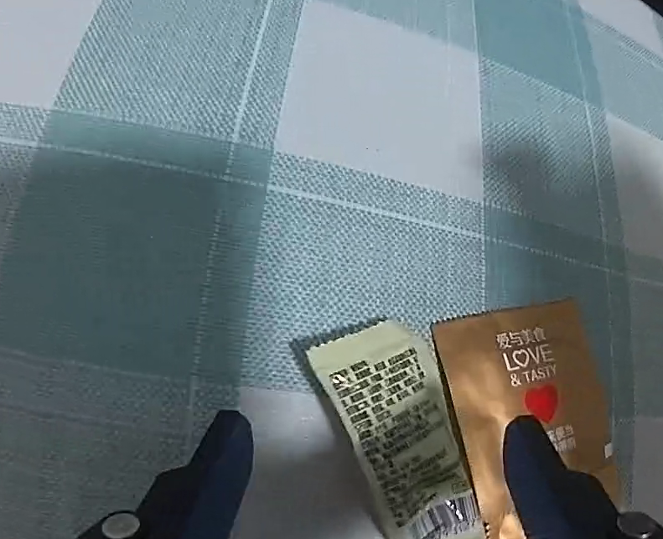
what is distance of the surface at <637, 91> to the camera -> Approximately 22.9 cm
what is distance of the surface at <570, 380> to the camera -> Approximately 16.1 cm
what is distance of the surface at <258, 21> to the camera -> Approximately 16.9 cm
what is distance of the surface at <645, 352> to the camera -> Approximately 17.9 cm
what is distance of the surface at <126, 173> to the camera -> Approximately 14.0 cm
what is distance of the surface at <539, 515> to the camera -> Approximately 8.1 cm
